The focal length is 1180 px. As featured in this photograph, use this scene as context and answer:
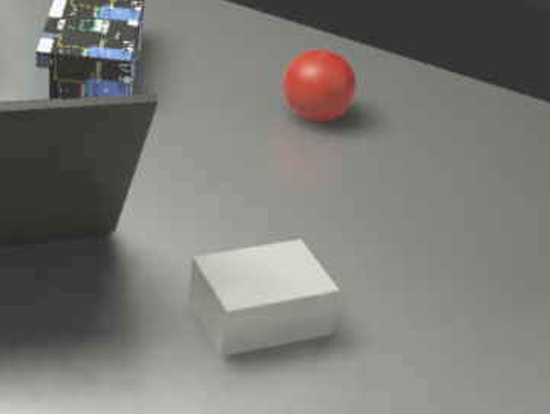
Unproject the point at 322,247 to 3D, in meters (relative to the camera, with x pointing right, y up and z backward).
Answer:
(0.043, -0.037, -1.067)

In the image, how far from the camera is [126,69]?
1198 mm

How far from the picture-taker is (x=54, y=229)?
1004 millimetres

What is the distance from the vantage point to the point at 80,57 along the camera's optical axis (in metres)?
1.19

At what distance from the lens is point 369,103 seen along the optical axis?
4.280 feet

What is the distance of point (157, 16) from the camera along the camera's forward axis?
55.95 inches

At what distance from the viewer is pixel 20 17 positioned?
4.507 feet

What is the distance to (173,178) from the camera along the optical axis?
3.708 ft

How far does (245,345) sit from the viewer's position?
0.93 m

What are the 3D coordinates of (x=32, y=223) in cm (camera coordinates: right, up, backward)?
(-20.3, -1.3, -98.4)

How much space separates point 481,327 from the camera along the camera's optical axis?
1.00 metres
